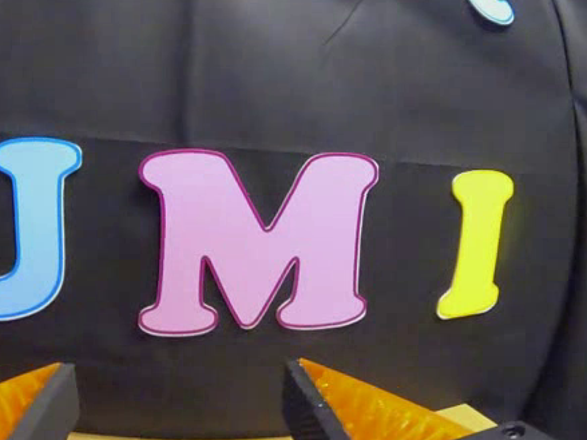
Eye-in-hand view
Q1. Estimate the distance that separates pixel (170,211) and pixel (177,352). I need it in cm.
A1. Roughly 24.5 cm.

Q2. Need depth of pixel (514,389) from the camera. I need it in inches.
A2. Roughly 34.6 in.

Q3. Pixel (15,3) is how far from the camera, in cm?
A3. Roughly 47.8 cm.

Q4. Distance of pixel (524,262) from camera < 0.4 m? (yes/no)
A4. No.

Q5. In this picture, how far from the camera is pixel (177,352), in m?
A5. Roughly 0.614 m.

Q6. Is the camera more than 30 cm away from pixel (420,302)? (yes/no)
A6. Yes.

